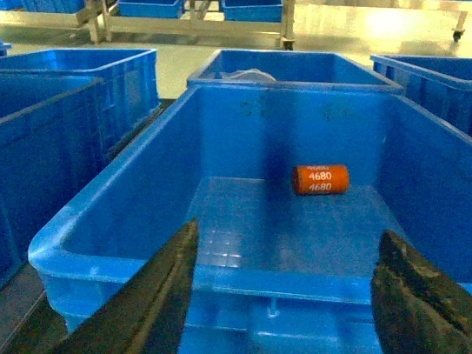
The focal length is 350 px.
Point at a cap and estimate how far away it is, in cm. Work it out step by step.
Pixel: (320, 180)
Endpoints: (293, 180), (348, 179)
Size in the image = √((348 − 293)² + (180 − 179)²) = 55 px
True size ≈ 8.5 cm
Depth = focal length × true size ÷ size in the image = 350 × 8.5 ÷ 55 = 54.1 cm
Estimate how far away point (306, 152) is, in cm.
56.4
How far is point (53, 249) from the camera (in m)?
0.165
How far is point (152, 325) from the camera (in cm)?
6.6
